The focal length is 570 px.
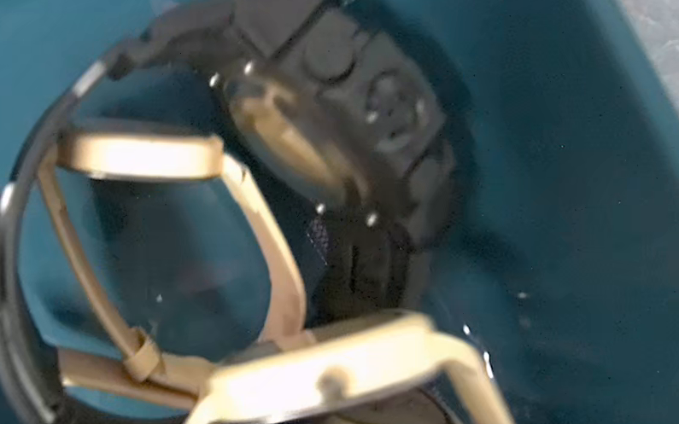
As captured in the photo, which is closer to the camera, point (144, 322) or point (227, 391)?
point (227, 391)

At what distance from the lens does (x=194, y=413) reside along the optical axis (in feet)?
0.25

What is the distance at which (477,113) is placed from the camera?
0.409 feet

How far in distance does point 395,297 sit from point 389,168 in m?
0.02

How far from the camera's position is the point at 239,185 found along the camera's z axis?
111 millimetres

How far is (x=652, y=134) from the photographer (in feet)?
0.33

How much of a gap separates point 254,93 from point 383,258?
0.04 meters

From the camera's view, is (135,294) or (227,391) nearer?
(227,391)

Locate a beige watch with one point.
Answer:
(324, 389)

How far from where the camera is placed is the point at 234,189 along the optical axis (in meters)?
0.11

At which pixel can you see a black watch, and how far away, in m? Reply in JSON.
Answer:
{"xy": [350, 103], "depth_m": 0.096}

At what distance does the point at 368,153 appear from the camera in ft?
0.33

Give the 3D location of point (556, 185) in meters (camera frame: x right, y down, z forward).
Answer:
(0.038, -0.005, 0.121)

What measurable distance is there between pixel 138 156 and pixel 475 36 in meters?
0.06

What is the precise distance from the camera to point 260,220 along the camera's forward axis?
0.12 meters

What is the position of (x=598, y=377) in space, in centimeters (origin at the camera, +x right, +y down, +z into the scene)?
(5.3, 3.3, 14.2)

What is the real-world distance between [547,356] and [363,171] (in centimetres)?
7.4

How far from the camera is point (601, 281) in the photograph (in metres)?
0.13
